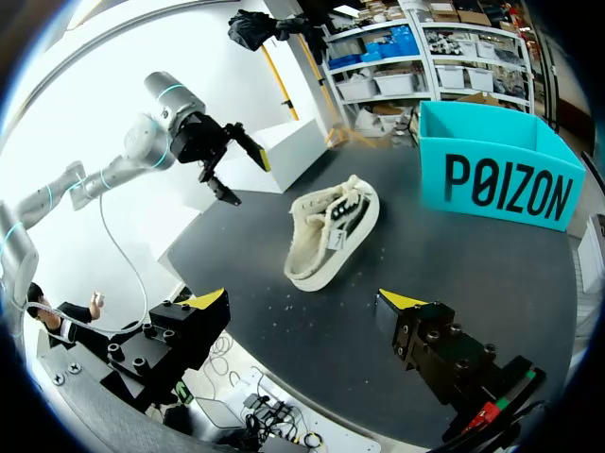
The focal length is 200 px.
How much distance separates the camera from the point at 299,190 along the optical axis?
595mm

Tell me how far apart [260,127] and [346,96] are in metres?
1.116

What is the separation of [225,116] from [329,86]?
1343 millimetres

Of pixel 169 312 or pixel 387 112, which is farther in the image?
pixel 387 112

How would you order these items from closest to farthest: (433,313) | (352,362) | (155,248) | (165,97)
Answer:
(433,313) → (352,362) → (165,97) → (155,248)

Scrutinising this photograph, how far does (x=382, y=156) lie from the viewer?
0.559 metres

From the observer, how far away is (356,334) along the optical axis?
245 mm

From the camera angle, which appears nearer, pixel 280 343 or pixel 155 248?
pixel 280 343

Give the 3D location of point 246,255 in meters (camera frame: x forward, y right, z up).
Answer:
(0.468, -0.138, -0.075)

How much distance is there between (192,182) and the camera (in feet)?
4.800

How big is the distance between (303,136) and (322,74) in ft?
6.391

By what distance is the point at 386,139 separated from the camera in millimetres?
2027

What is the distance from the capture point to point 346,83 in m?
1.803

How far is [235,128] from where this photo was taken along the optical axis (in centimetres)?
30.5

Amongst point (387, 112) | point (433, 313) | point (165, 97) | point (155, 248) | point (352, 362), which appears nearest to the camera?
point (433, 313)

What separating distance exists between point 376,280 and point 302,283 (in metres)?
0.120

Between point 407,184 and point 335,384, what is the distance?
1.430ft

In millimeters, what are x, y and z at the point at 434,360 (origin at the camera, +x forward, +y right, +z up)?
(43, 43, -45)

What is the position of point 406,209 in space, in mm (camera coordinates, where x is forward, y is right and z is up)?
(375, 215, 32)

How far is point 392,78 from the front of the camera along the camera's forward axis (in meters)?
1.455

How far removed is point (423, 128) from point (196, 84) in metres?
1.807

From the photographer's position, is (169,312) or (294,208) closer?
(169,312)

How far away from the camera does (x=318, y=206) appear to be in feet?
1.181
